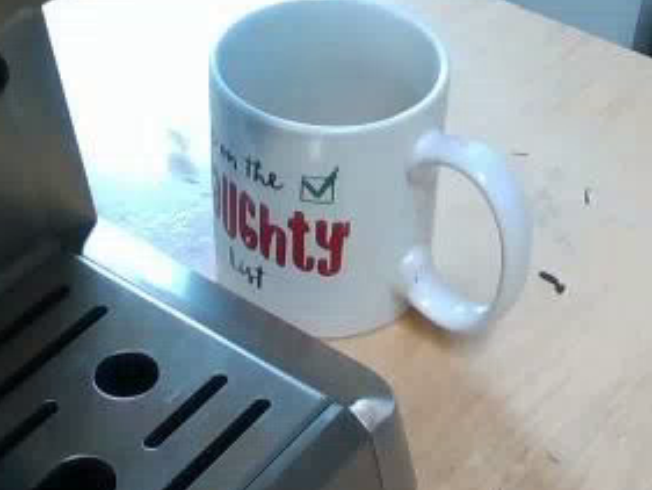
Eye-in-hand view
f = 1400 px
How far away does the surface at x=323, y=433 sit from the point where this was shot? Roughly 39.2 centimetres.
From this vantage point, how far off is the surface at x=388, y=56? Roughly 49.7 centimetres.
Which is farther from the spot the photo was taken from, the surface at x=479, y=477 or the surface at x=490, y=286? The surface at x=490, y=286.
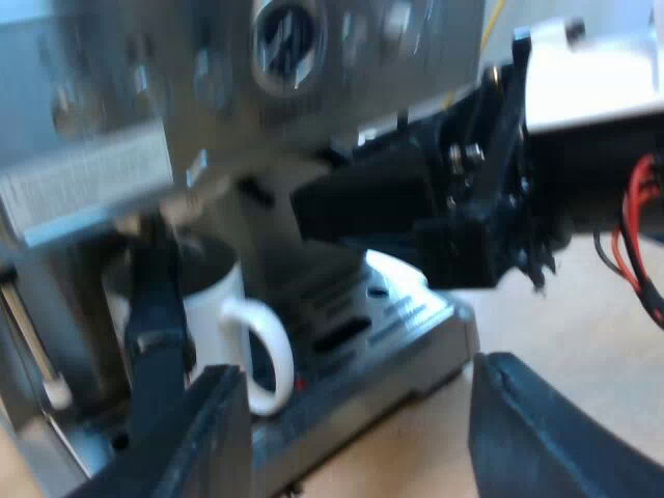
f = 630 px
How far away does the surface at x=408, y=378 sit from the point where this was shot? Roughly 46.3 centimetres.
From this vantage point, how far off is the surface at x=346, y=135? Roughly 34.9 centimetres.
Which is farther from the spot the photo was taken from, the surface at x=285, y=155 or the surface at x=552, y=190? The surface at x=285, y=155.
